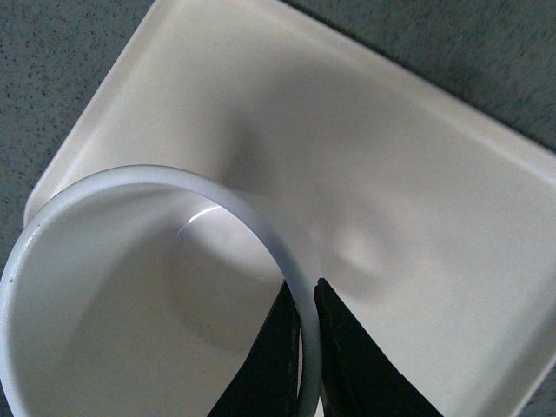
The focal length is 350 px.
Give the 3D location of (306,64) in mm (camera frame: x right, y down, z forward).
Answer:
(18, -96, 223)

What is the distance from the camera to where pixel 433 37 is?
0.711 feet

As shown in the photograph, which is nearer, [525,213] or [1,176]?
[525,213]

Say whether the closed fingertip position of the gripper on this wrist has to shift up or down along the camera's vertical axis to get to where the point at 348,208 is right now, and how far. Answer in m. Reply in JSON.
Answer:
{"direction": "up", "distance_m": 0.025}

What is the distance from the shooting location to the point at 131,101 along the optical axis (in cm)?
23.3

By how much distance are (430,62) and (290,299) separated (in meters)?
0.195

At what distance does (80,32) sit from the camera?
247mm

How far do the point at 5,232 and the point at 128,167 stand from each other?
0.214 meters

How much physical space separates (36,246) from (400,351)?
0.185m

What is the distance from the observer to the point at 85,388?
0.111 metres

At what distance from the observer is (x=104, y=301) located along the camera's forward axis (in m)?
0.133

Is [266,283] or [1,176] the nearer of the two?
[266,283]

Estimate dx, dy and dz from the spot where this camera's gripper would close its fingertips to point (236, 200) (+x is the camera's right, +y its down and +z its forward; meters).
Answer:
(-0.018, -0.025, -0.019)

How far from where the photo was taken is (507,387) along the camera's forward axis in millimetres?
188

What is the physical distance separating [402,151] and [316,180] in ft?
0.180

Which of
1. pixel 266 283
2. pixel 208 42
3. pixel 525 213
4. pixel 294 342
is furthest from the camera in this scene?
pixel 208 42

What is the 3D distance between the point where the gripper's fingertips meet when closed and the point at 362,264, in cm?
11.3

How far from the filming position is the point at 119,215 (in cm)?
12.1

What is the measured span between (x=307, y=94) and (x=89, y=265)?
161 mm

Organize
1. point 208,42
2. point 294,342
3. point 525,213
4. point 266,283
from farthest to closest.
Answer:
point 208,42 > point 525,213 > point 266,283 > point 294,342

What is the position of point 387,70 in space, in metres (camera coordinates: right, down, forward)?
(0.067, -0.087, 0.211)

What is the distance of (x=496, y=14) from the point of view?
214 mm

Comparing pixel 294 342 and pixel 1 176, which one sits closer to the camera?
pixel 294 342

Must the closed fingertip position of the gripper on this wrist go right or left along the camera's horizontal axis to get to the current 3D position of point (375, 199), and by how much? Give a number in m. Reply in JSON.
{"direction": "right", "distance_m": 0.051}

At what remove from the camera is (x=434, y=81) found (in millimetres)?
212

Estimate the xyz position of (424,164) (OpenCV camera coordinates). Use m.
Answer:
(0.088, -0.029, 0.208)

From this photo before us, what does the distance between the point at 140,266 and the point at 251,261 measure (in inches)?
2.09
